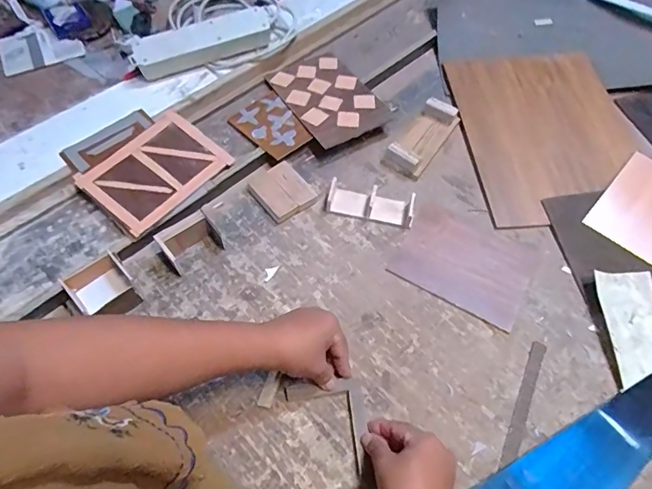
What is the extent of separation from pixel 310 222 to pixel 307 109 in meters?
0.198

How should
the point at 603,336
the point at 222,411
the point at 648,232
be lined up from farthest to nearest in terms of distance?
the point at 648,232, the point at 603,336, the point at 222,411

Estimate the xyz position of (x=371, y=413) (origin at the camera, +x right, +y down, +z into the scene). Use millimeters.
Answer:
(51, 189, 500)

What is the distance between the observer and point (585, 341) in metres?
0.543

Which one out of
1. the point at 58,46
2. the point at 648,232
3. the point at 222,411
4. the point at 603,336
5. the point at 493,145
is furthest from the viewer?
the point at 58,46

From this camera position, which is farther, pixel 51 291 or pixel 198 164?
pixel 198 164

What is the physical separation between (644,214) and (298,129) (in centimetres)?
50.5

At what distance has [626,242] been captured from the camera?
60.4 cm

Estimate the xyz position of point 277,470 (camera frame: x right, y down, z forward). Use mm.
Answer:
(-51, 236, 468)

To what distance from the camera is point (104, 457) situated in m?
0.214

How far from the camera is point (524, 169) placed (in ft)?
2.202

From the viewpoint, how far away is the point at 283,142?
0.668 m

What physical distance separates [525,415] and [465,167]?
354mm

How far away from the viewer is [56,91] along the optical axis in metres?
0.757

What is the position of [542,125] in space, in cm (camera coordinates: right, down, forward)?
(34.6, -19.0, 71.5)

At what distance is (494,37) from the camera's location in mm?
831

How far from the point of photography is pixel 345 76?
73.8 centimetres

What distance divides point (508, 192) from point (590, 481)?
1.221ft

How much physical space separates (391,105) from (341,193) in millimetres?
203

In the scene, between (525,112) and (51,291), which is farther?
(525,112)

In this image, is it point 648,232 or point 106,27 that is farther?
point 106,27

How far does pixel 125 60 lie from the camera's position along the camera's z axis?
75.5 cm

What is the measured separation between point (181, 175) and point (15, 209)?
0.215 m
